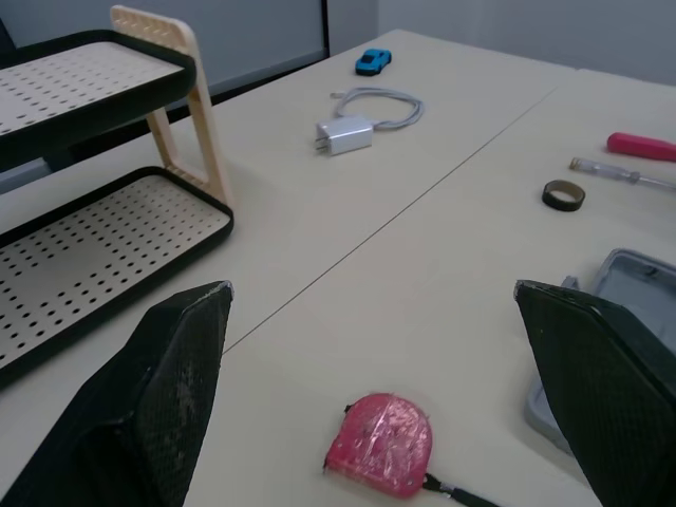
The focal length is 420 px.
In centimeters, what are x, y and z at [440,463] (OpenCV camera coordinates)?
(6.5, 13.6, 27.2)

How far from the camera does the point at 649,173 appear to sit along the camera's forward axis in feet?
1.57

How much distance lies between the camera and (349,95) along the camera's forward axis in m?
0.67

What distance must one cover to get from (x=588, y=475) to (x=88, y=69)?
43.2cm

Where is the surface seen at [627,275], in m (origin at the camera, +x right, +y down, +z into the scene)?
(0.245, 0.016, 0.353)

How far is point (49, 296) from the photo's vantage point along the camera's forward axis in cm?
37.4

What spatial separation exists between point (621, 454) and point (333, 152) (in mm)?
505

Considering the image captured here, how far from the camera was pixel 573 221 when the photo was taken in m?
0.43

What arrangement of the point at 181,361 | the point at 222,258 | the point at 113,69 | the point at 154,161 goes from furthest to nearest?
the point at 154,161 → the point at 222,258 → the point at 113,69 → the point at 181,361

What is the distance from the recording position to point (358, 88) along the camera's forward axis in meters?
0.69

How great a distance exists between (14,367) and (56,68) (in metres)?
0.26

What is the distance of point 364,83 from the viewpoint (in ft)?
2.36

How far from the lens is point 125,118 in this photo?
0.32 metres

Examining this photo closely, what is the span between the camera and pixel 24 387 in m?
0.33

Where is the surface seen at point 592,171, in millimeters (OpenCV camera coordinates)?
(292, -98, 481)

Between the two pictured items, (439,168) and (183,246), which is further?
(439,168)

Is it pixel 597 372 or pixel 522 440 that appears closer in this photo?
pixel 597 372

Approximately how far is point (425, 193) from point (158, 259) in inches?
11.58

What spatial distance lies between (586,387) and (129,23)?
43.2cm

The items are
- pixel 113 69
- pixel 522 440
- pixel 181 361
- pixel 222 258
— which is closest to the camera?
pixel 181 361

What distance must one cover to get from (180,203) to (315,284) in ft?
0.63

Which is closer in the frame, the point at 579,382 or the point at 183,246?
the point at 579,382

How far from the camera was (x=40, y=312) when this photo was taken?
1.183 ft
